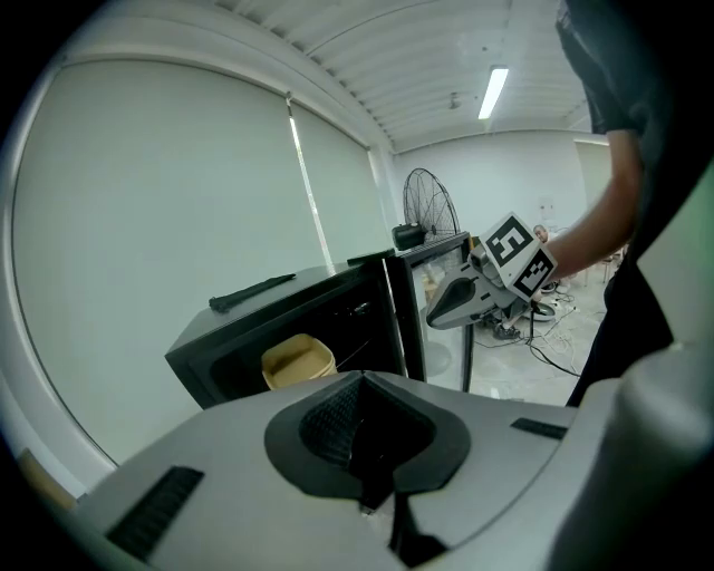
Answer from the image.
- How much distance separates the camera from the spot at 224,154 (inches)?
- 27.6 in
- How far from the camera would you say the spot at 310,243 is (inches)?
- 51.8 in
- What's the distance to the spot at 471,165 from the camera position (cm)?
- 254.5 cm
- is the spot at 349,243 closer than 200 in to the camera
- yes
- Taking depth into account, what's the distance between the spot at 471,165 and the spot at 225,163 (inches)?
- 153.8 in
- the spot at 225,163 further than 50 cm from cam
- yes
